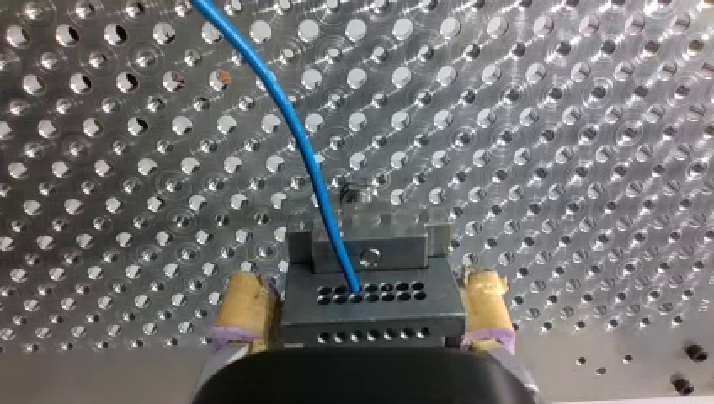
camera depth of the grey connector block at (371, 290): 12.7 centimeters
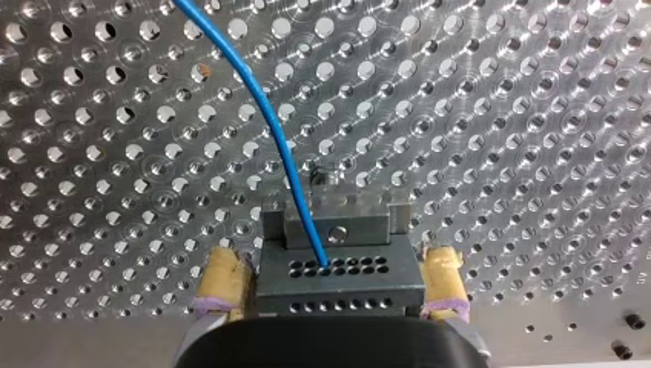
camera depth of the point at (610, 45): 23.2 centimeters
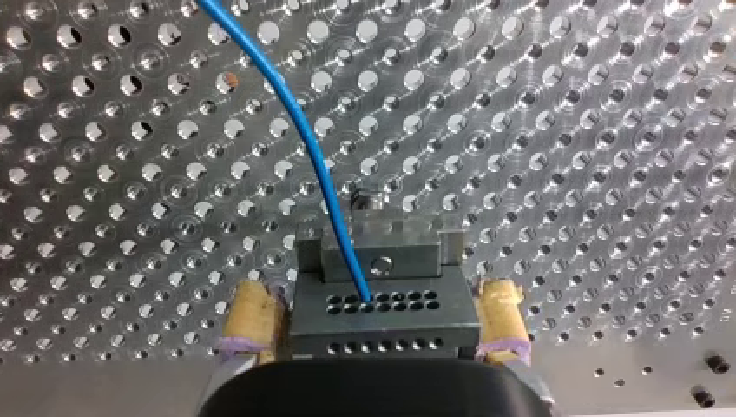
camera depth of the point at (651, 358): 31.8 centimeters
